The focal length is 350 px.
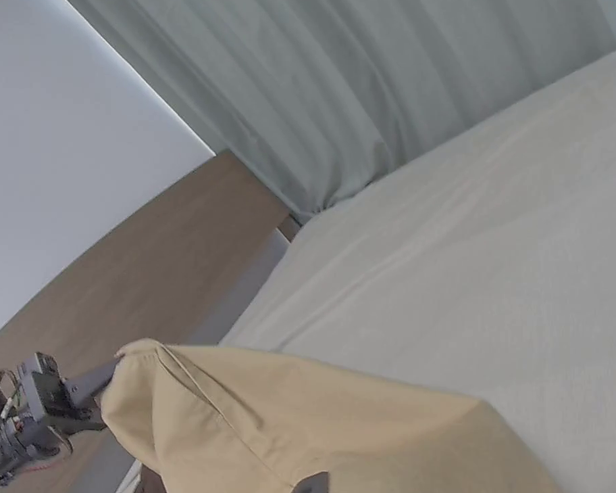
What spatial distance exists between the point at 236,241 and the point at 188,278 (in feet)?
0.83

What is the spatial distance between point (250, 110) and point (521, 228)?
117.0cm

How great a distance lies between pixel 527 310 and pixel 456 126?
931 mm

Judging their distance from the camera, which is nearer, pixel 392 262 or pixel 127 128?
pixel 392 262

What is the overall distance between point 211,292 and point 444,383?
956 mm

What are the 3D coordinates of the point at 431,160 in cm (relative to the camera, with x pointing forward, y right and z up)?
(101.0, 36.7, 26.3)

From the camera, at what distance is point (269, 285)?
1144mm

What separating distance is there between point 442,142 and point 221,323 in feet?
3.17

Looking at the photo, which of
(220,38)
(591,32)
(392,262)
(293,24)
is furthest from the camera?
(220,38)

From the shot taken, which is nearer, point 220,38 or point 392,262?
point 392,262

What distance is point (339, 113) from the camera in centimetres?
122.0

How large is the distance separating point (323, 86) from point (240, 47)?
34.6 cm

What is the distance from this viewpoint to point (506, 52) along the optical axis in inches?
34.64

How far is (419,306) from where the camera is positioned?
460 millimetres

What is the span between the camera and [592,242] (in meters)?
0.31

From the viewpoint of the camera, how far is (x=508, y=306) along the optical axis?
1.099 ft

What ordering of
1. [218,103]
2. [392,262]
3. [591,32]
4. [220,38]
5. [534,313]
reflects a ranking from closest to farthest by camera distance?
[534,313] → [392,262] → [591,32] → [220,38] → [218,103]

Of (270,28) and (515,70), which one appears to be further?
(270,28)

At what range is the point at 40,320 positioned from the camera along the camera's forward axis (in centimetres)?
79.2

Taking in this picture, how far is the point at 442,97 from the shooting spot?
104.9 centimetres

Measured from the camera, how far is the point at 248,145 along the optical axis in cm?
144.7

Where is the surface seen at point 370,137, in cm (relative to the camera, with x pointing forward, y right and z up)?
(120.0, 21.3, 38.2)

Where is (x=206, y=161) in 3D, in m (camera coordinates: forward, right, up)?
(1.380, -0.405, 0.344)
